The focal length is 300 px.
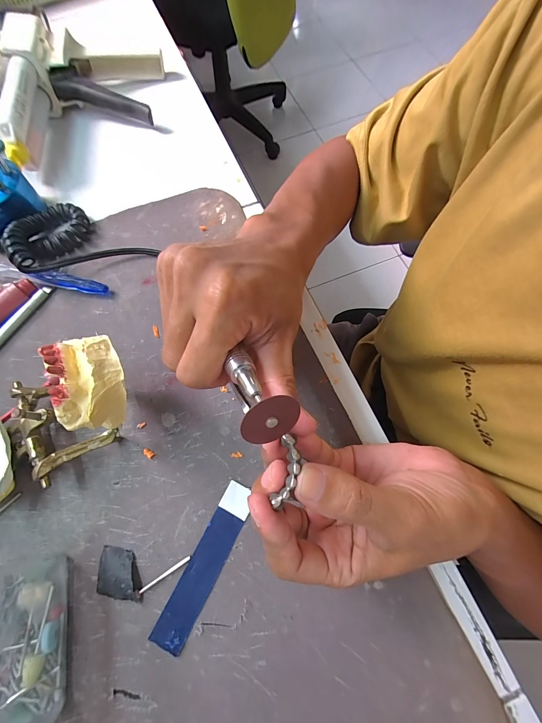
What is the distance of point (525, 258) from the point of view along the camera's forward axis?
0.194m

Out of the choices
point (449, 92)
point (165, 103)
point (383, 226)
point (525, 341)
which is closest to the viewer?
point (525, 341)

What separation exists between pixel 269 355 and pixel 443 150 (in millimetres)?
229

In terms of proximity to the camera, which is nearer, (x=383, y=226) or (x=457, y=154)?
(x=457, y=154)

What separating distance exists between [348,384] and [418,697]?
190mm

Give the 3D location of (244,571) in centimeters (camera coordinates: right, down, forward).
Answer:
(-1.8, 13.6, 18.0)

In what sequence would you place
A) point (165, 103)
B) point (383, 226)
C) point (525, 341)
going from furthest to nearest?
point (165, 103) > point (383, 226) > point (525, 341)

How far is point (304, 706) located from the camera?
0.511 ft

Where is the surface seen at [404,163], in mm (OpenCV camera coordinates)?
(116, -172, 288)

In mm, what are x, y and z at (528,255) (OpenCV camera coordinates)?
(151, -61, 193)

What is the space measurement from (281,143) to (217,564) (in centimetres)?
166.1

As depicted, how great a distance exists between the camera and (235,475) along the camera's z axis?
0.203 meters

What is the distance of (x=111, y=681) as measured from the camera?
0.155 meters

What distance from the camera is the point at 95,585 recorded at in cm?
17.4

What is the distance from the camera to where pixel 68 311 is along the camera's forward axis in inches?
9.82

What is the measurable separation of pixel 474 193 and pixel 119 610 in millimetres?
374

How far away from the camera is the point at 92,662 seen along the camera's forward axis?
6.25 inches

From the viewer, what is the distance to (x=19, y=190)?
26.8 centimetres

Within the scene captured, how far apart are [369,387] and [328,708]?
338mm

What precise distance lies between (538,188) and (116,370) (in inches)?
10.15

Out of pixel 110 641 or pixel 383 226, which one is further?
pixel 383 226

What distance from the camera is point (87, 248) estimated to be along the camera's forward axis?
276 millimetres
